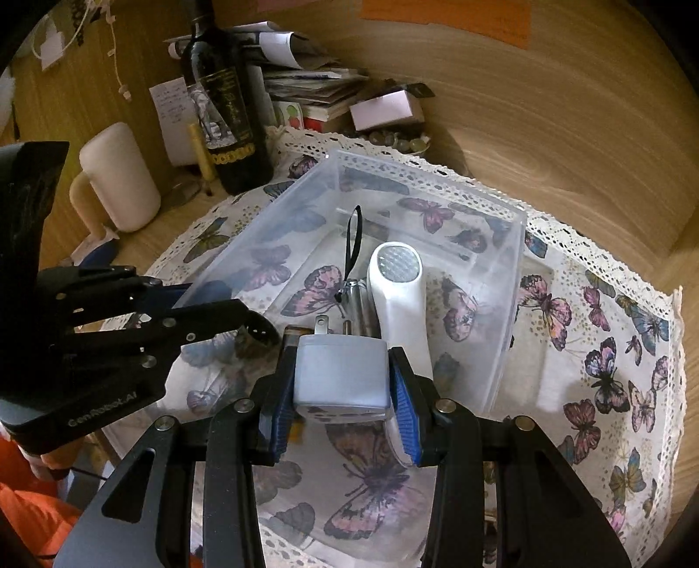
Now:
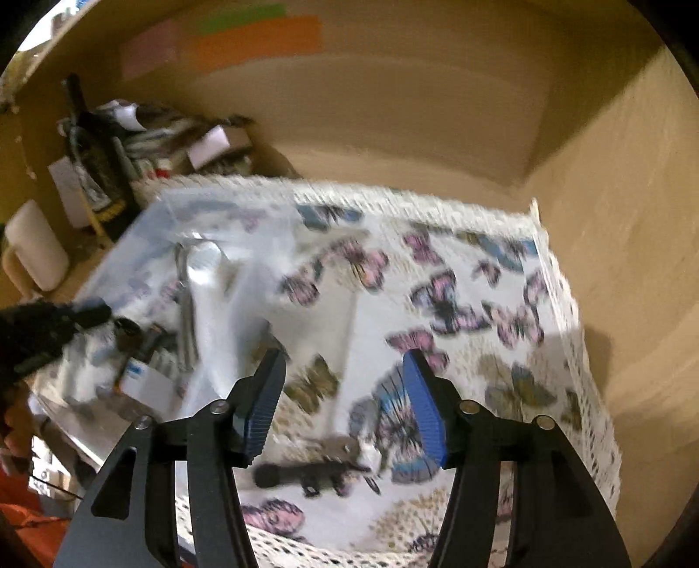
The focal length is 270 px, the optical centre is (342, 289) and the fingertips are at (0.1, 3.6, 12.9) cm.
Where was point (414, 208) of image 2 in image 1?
[590, 255]
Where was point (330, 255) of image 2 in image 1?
[523, 293]
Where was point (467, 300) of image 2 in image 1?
[620, 376]
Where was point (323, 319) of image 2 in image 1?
[516, 372]
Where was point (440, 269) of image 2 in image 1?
[607, 336]
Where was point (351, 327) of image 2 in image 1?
[539, 387]
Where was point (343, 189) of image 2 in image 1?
[532, 212]
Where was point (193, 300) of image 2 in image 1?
[378, 315]
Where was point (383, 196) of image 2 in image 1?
[567, 234]
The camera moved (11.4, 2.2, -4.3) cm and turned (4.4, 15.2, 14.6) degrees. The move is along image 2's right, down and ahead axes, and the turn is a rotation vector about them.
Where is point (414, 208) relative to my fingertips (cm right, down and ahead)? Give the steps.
In image 1: (590, 255)
Lens distortion: too large to triangulate
Depth by eye ≈ 32.5 cm
Right of the camera ≈ 9.1 cm
Down from the camera ≈ -10.4 cm
From the fingertips = (right, down, depth) − fingertips = (9.1, -10.4, 32.5) − (0.1, 3.6, 12.9) = (9.0, -14.0, 19.6) cm
Would the fingertips close on that exact spot? no
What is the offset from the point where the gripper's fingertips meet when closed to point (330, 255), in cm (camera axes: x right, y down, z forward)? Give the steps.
In image 1: (523, 293)
Lens distortion: too large to triangulate
Depth by eye ≈ 28.5 cm
Right of the camera = (x − centre x) × depth ÷ focal length = (330 − 342) × 28.5 ÷ 270 = -1.3 cm
Down from the camera = (y − centre y) × depth ÷ focal length = (255 − 289) × 28.5 ÷ 270 = -3.6 cm
From the fingertips = (right, down, depth) − fingertips = (-1.3, -3.6, 28.5) − (0.1, 3.6, 12.9) = (-1.4, -7.2, 15.6) cm
Would the fingertips close on that exact spot? no
